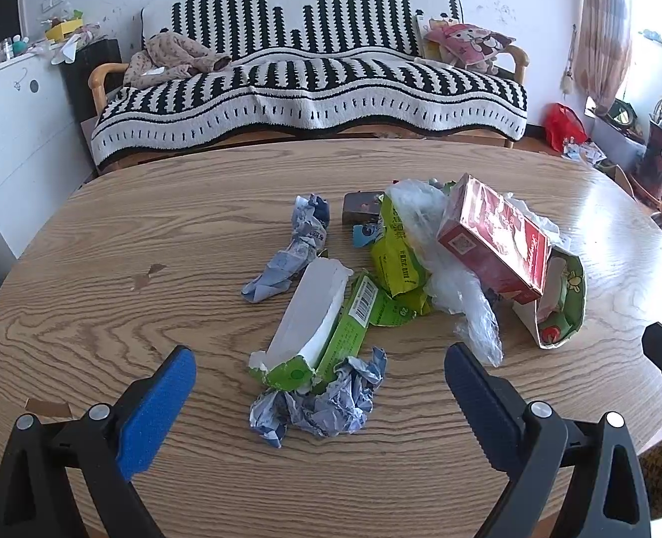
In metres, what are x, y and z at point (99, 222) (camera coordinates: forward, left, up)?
(0.347, 0.331, 0.065)

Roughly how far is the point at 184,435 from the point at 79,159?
1715mm

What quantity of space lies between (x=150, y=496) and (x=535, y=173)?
25.92 inches

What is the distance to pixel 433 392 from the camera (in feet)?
0.656

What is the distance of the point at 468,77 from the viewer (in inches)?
34.74

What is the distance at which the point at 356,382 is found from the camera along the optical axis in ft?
0.577

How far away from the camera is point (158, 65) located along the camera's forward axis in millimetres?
954

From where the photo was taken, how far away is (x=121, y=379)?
0.198 metres

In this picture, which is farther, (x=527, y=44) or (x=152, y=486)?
(x=527, y=44)

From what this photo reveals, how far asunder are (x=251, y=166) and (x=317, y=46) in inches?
43.10

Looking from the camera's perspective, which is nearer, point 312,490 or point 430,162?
point 312,490

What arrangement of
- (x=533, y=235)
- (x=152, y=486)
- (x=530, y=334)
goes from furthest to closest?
(x=530, y=334)
(x=533, y=235)
(x=152, y=486)

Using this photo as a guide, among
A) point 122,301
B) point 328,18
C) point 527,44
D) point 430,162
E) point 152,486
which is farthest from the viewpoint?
point 527,44

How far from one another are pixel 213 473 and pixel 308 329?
0.390 ft

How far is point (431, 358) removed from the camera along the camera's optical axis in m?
0.219

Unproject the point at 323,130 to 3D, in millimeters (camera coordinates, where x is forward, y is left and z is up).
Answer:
(901, 22, 435)

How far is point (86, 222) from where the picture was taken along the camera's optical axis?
351mm

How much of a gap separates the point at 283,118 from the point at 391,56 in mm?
725

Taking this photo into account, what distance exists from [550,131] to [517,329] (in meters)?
2.335

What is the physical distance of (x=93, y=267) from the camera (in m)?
0.286

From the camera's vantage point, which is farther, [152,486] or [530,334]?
[530,334]

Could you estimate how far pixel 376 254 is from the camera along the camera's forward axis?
232 mm

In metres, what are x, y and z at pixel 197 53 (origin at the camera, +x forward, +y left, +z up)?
(0.989, 0.563, 0.926)
